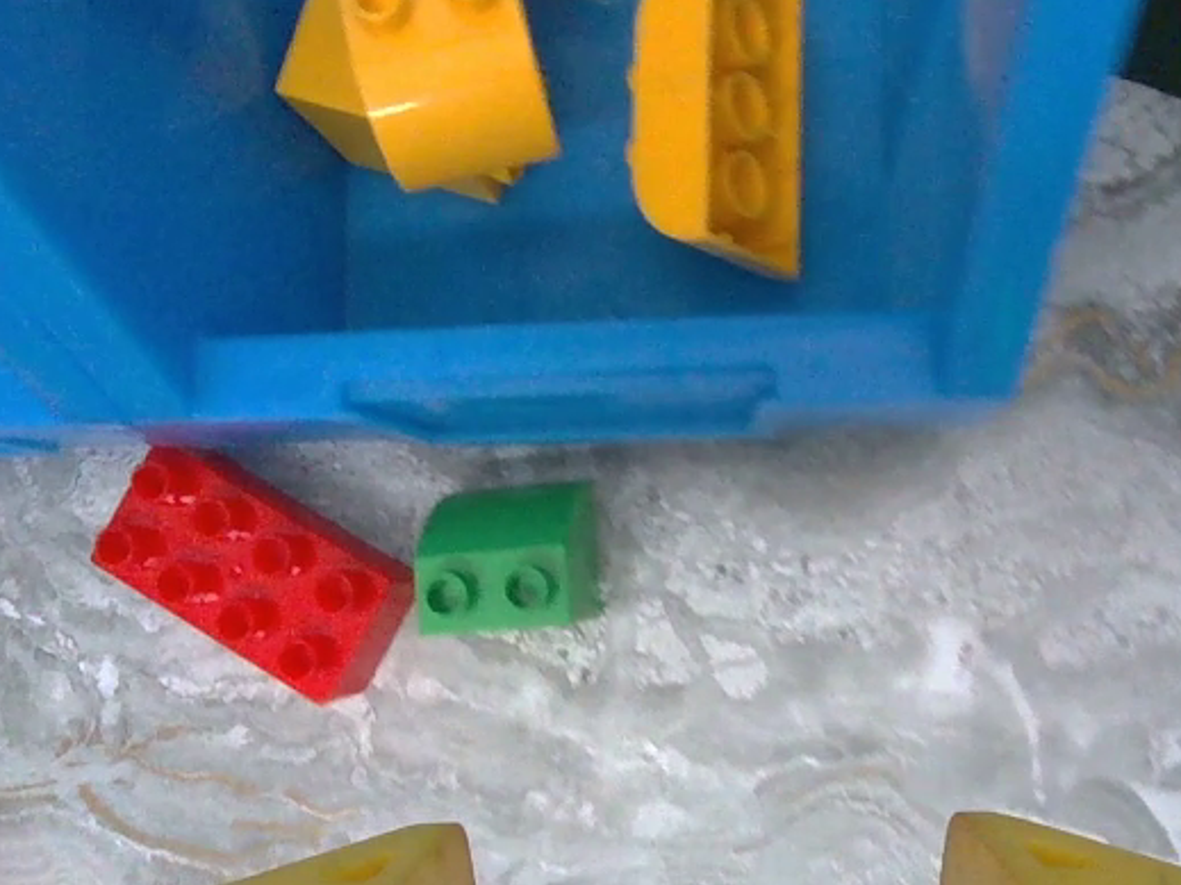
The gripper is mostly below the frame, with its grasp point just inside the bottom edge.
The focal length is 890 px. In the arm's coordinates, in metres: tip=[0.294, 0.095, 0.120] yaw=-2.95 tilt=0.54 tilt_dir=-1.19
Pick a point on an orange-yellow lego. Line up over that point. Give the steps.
Orange-yellow lego: at (720, 42)
Spot straight below the gripper: (761, 728)
Error right in the image: about -0.003 m
Error up in the image: about 0.139 m
Image right, in the arm's axes = (cos(yaw), sin(yaw)) = (cos(-2.95), sin(-2.95)) = (-0.982, -0.190)
Image up, in the arm's axes = (-sin(yaw), cos(yaw)) = (0.190, -0.982)
Move = error right * image right + error up * image up = -0.003 * (-0.982, -0.190) + 0.139 * (0.190, -0.982) = (0.029, -0.136) m
New position = tip + move = (0.294, 0.095) + (0.029, -0.136) = (0.323, -0.041) m
Length of the move = sqrt(0.029^2 + (-0.136)^2) = 0.139 m
Lined up before the move (within 0.02 m)? 0.139 >= 0.02, so no
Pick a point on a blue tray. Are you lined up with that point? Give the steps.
Blue tray: at (187, 276)
Spot straight below the gripper: (761, 728)
Error right in the image: about -0.094 m
Error up in the image: about 0.086 m
Image right, in the arm's axes = (cos(yaw), sin(yaw)) = (cos(-2.95), sin(-2.95)) = (-0.982, -0.190)
Image up, in the arm's axes = (-sin(yaw), cos(yaw)) = (0.190, -0.982)
Move = error right * image right + error up * image up = -0.094 * (-0.982, -0.190) + 0.086 * (0.190, -0.982) = (0.109, -0.067) m
New position = tip + move = (0.294, 0.095) + (0.109, -0.067) = (0.403, 0.028) m
Length of the move = sqrt(0.109^2 + (-0.067)^2) = 0.128 m
Lined up (within 0.02 m)? 0.128 >= 0.02, so no
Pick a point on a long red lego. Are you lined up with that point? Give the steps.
Long red lego: at (253, 569)
Spot straight below the gripper: (761, 728)
Error right in the image: about -0.106 m
Error up in the image: about 0.036 m
Image right, in the arm's axes = (cos(yaw), sin(yaw)) = (cos(-2.95), sin(-2.95)) = (-0.982, -0.190)
Image up, in the arm's axes = (-sin(yaw), cos(yaw)) = (0.190, -0.982)
Move = error right * image right + error up * image up = -0.106 * (-0.982, -0.190) + 0.036 * (0.190, -0.982) = (0.111, -0.015) m
New position = tip + move = (0.294, 0.095) + (0.111, -0.015) = (0.405, 0.080) m
Length of the move = sqrt(0.111^2 + (-0.015)^2) = 0.112 m
Lined up (within 0.02 m)? 0.112 >= 0.02, so no
